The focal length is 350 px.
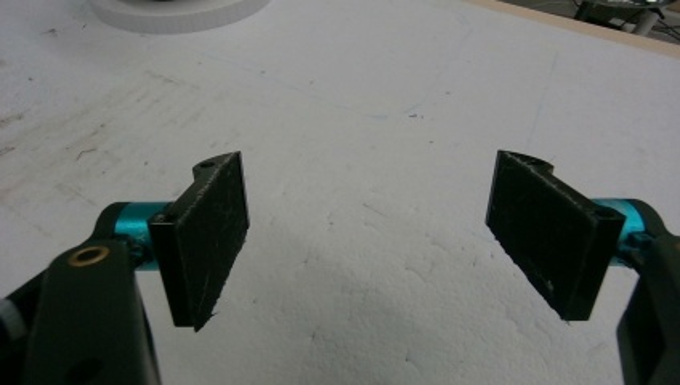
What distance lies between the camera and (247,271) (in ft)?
0.510

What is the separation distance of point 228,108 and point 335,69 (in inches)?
3.30

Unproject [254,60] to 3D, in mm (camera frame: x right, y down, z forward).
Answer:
(-64, -101, 263)

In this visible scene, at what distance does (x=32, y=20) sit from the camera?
29.6 centimetres

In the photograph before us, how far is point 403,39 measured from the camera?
0.285 m

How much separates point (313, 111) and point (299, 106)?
11mm

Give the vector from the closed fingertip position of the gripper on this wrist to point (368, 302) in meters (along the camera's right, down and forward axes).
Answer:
(0.003, 0.038, 0.035)

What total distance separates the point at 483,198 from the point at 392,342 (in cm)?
9.1

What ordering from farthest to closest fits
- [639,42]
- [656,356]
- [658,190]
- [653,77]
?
[639,42] → [653,77] → [658,190] → [656,356]

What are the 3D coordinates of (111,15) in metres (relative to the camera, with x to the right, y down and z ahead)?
(-0.188, -0.148, 0.286)

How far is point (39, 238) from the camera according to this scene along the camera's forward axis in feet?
0.540

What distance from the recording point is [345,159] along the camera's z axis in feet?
0.654

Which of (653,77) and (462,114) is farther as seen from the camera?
(653,77)

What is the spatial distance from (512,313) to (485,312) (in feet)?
0.038

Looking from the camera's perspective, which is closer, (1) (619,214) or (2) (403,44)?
(1) (619,214)

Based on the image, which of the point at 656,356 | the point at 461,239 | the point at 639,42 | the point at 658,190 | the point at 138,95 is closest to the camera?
the point at 656,356

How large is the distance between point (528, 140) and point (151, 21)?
0.970 ft

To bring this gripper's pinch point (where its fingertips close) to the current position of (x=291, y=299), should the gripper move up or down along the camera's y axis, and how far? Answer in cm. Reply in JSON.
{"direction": "down", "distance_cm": 3.7}

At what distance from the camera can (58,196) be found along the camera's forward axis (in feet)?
0.590

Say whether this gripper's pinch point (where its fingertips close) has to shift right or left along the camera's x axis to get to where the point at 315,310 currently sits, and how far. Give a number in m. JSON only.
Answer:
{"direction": "left", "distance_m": 0.019}

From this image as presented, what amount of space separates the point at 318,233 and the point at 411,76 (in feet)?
0.483

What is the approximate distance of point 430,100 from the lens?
0.235m

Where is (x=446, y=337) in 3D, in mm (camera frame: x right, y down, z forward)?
(43, 58, 139)

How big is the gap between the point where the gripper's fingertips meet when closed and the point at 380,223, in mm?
62

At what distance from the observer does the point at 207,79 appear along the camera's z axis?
24.6 centimetres

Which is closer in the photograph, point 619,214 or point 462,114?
point 619,214

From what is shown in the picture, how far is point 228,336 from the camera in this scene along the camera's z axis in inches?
5.43
